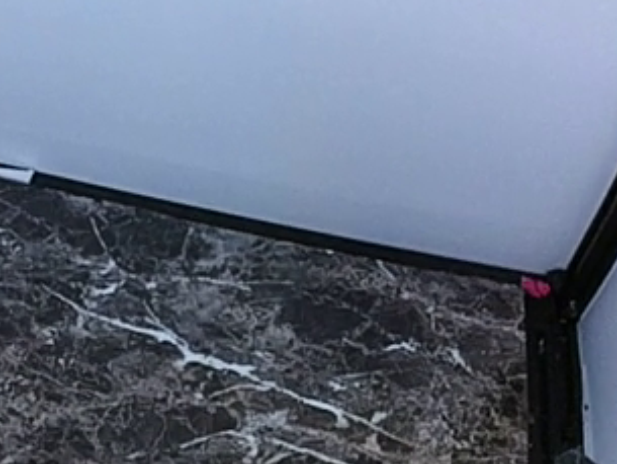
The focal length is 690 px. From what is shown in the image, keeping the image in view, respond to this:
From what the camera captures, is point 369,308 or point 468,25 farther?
point 369,308

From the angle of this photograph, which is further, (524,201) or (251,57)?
(524,201)

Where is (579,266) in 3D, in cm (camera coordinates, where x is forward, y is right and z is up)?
(64.1, 26.3, -3.7)

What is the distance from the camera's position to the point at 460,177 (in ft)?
2.001

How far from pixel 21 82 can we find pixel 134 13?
151 millimetres

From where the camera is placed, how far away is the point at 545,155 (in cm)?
57.8

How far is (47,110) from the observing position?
24.72 inches

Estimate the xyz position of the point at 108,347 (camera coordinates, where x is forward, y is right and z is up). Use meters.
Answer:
(0.538, -0.159, -0.095)

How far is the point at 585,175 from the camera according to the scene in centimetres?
58.7

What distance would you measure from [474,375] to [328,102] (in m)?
0.260

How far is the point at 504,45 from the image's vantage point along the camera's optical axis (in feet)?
1.684

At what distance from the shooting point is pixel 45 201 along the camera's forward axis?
64.0 centimetres

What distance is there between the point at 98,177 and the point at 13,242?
0.120m

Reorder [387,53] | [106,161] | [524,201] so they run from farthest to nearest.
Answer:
[106,161] > [524,201] > [387,53]

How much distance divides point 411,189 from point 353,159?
6.2 cm

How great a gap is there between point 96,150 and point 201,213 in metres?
0.121

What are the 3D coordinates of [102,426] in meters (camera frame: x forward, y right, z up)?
(0.491, -0.151, -0.148)

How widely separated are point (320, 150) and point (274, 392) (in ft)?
0.705

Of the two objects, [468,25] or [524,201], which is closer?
[468,25]

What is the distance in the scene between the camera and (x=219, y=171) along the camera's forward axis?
0.646 m

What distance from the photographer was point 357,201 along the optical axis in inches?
25.50

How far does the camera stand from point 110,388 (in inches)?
20.23

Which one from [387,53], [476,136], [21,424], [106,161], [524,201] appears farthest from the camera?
[106,161]
